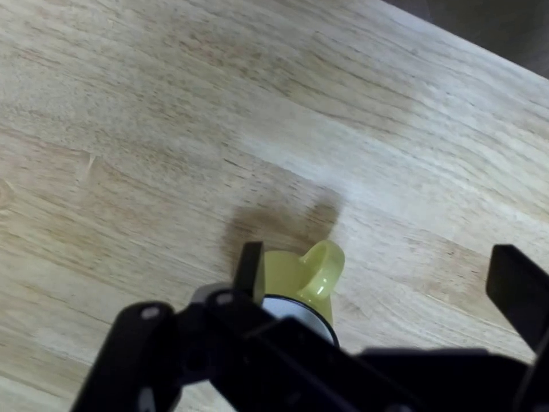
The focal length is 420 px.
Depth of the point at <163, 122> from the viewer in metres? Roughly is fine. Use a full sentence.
The distance from the camera to the point at <163, 122> is 0.33 m.
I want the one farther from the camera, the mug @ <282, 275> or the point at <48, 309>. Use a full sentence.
Comparing the mug @ <282, 275> with the point at <48, 309>, the object at greater depth is the point at <48, 309>.
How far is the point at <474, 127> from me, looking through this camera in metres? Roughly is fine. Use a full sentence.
The camera sees the point at <474, 127> at a depth of 0.31 m.
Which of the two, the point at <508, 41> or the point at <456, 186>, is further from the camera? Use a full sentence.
Between the point at <508, 41> and the point at <456, 186>, the one lying at greater depth is the point at <508, 41>.
